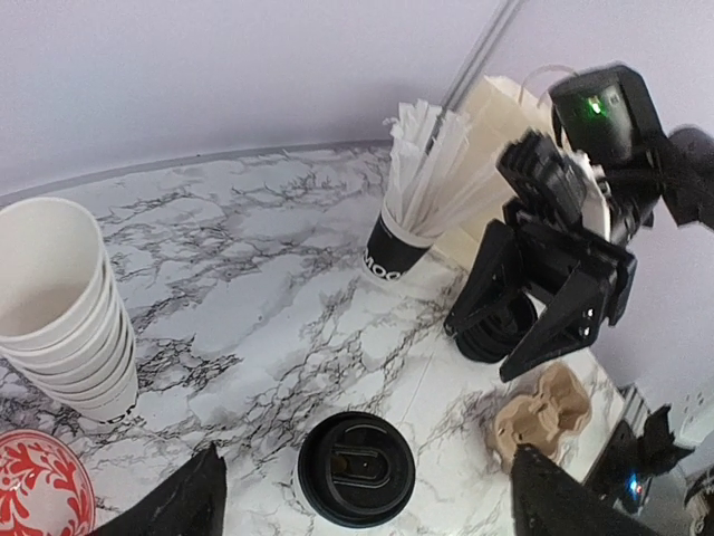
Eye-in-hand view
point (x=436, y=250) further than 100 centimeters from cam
No
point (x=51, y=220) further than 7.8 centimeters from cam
Yes
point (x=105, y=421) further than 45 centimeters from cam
No
